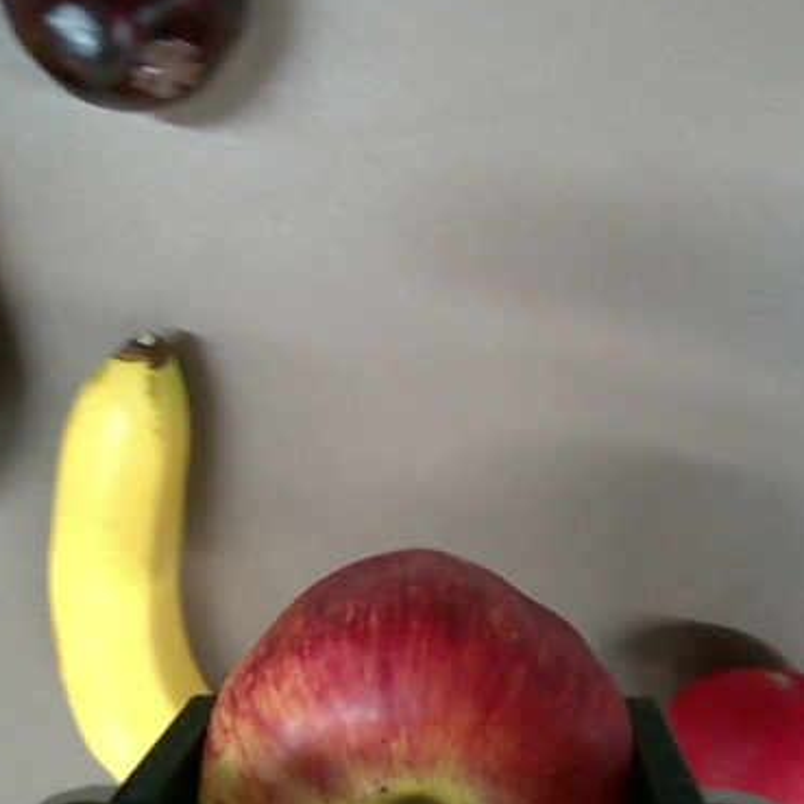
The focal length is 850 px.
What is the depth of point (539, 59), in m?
0.248
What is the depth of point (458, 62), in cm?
24.8
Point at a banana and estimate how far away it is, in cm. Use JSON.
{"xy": [127, 663], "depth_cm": 27.2}
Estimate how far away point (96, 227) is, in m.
0.265
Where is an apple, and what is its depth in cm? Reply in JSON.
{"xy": [417, 761], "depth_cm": 12.3}
